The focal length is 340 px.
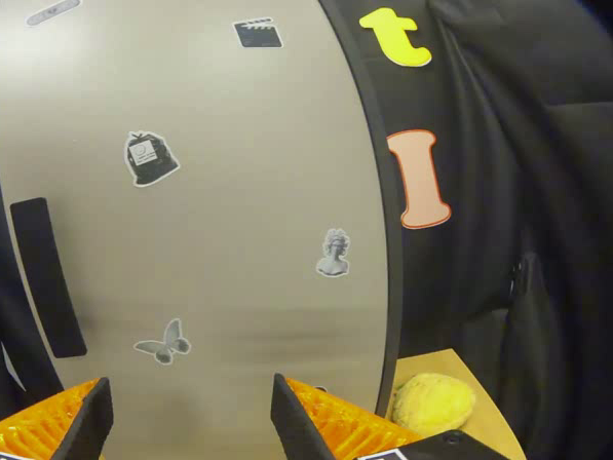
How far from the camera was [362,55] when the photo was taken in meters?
0.878

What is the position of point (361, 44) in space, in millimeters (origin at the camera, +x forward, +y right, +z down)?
(877, 231, -642)

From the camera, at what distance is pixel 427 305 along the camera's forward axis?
989 millimetres

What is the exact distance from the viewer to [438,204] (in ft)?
3.105

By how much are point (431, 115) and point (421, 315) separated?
689 millimetres

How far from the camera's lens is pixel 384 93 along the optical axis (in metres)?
0.894

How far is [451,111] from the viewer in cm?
93.0

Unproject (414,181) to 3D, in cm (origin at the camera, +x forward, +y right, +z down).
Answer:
(92.4, 32.5, -15.8)

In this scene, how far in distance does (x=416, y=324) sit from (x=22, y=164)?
108.2 cm

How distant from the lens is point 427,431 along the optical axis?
19.66 inches

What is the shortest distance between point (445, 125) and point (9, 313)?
1.376 meters

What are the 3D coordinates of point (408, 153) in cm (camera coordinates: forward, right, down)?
(91.5, 31.2, -24.7)

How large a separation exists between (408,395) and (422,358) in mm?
353

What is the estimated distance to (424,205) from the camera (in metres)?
0.937

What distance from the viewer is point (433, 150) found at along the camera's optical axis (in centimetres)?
92.9

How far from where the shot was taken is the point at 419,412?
52.7cm
